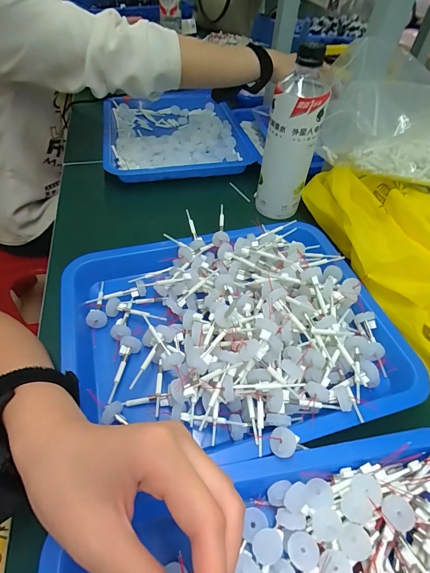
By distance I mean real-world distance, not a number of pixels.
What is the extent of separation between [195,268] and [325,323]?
0.150 metres

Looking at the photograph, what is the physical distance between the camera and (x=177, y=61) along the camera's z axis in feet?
1.572

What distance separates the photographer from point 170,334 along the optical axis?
326mm

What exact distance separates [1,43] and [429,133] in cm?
63.9

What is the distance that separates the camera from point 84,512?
14.8 centimetres

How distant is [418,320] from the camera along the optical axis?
1.147ft

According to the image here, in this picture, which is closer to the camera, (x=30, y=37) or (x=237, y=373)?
(x=237, y=373)

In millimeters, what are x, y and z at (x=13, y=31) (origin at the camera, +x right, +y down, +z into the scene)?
(-303, -382, 478)

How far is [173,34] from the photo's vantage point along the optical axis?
1.530 ft

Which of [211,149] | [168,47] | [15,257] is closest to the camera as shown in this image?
[168,47]

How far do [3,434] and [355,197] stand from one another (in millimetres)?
435

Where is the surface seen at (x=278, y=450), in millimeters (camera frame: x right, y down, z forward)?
(48, 124, 241)

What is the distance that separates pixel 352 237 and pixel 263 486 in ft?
0.929

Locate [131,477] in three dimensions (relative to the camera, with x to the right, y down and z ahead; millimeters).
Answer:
(-39, 89, 148)

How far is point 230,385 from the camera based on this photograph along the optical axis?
266mm

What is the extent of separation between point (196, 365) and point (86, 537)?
0.151 meters

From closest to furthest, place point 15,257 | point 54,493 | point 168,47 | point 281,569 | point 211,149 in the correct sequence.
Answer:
point 54,493, point 281,569, point 168,47, point 211,149, point 15,257

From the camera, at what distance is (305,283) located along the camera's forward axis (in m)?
0.334

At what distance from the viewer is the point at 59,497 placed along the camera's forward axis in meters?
0.153

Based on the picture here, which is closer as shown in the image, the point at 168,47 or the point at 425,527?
the point at 425,527

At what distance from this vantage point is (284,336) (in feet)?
1.006

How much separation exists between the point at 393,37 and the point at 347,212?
0.733 ft

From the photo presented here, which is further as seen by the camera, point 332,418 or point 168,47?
point 168,47
